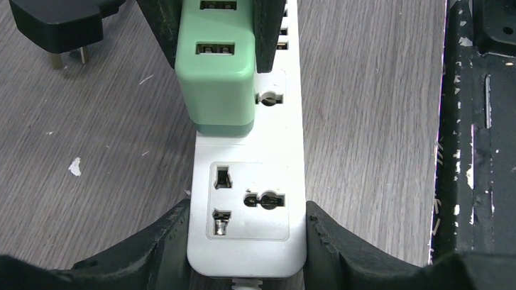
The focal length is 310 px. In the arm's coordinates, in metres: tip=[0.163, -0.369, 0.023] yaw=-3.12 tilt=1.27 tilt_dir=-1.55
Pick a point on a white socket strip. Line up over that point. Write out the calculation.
White socket strip: pixel (247, 205)
Where the gripper would land: (246, 208)
Offset right in the image ~ 0.001 m
Offset up in the image ~ -0.004 m
Image right, in the arm's axes = (cos(yaw), sin(yaw)) = (cos(-3.12), sin(-3.12)) = (-1.000, -0.022)
Image up, in the arm's axes = (-sin(yaw), cos(yaw)) = (0.022, -1.000)
Move = offset right * image right + offset up * image up = 0.001 * (-1.000, -0.022) + (-0.004) * (0.022, -1.000) = (-0.001, 0.004) m
Goal = tip + move = (0.163, -0.369) + (-0.001, 0.004) = (0.162, -0.365) m
Length of the move = sqrt((-0.001)**2 + 0.004**2) = 0.004 m
Lined up to begin with (within 0.02 m)? 0.004 < 0.02, so yes
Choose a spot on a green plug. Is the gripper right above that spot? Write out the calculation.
Green plug: pixel (218, 79)
Where the gripper would land: (246, 208)
Offset right in the image ~ -0.008 m
Offset up in the image ~ 0.023 m
Image right, in the arm's axes = (cos(yaw), sin(yaw)) = (cos(-3.12), sin(-3.12)) = (-1.000, -0.022)
Image up, in the arm's axes = (-sin(yaw), cos(yaw)) = (0.022, -1.000)
Move = offset right * image right + offset up * image up = -0.008 * (-1.000, -0.022) + 0.023 * (0.022, -1.000) = (0.009, -0.023) m
Goal = tip + move = (0.163, -0.369) + (0.009, -0.023) = (0.172, -0.392) m
Length of the move = sqrt(0.009**2 + (-0.023)**2) = 0.025 m
Lined up (within 0.02 m)? 0.025 >= 0.02, so no
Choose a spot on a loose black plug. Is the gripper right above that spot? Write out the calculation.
Loose black plug: pixel (57, 25)
Where the gripper would land: (246, 208)
Offset right in the image ~ -0.092 m
Offset up in the image ~ 0.082 m
Image right, in the arm's axes = (cos(yaw), sin(yaw)) = (cos(-3.12), sin(-3.12)) = (-1.000, -0.022)
Image up, in the arm's axes = (-sin(yaw), cos(yaw)) = (0.022, -1.000)
Move = offset right * image right + offset up * image up = -0.092 * (-1.000, -0.022) + 0.082 * (0.022, -1.000) = (0.094, -0.080) m
Goal = tip + move = (0.163, -0.369) + (0.094, -0.080) = (0.257, -0.449) m
Length of the move = sqrt(0.094**2 + (-0.080)**2) = 0.123 m
Lined up (within 0.02 m)? 0.123 >= 0.02, so no
